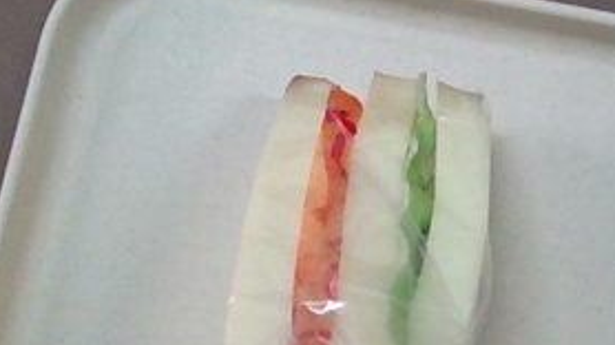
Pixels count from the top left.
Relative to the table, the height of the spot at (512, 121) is 0.0 centimetres.
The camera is 22.2 centimetres above the table.
